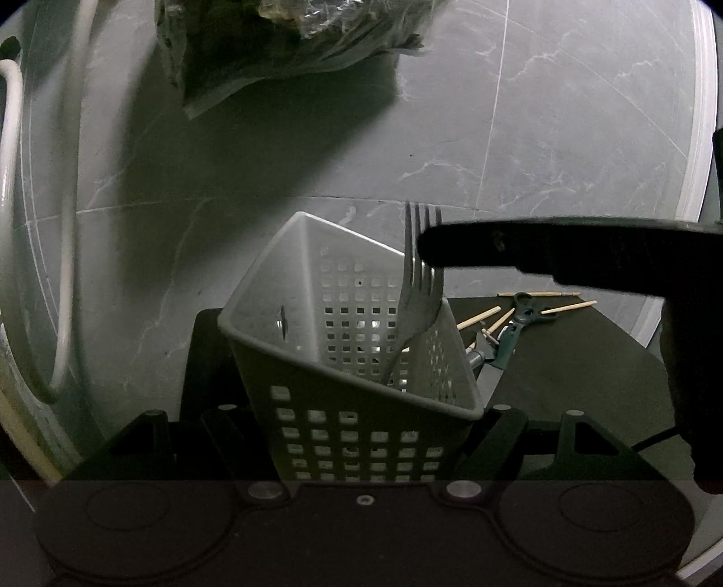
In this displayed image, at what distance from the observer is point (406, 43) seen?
0.807 feet

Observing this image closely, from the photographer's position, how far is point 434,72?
322 millimetres

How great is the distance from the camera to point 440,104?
346 millimetres

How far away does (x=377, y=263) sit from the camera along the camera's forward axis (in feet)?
0.636

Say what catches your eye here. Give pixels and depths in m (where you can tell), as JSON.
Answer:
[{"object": "fork", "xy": [417, 289]}, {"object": "perforated grey utensil caddy", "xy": [356, 361], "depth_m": 0.214}, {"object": "dark worktop", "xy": [564, 361], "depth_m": 0.385}, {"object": "white hose", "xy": [14, 135]}]

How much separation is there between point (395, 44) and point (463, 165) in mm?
193

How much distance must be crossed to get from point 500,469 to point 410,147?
377mm

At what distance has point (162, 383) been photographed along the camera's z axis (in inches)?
16.72

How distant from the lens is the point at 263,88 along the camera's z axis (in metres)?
0.284

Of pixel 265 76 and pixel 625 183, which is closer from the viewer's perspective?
pixel 265 76

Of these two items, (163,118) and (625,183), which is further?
(625,183)

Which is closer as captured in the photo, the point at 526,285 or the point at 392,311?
the point at 392,311

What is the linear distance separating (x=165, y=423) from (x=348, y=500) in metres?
0.063

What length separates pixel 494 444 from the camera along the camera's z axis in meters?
0.077

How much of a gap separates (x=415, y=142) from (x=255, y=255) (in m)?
0.233

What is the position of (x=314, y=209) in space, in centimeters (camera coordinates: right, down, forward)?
(-5.7, -11.5, 37.4)

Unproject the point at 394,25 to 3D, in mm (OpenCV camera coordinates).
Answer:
(23, -224, 195)

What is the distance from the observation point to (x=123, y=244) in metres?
0.316
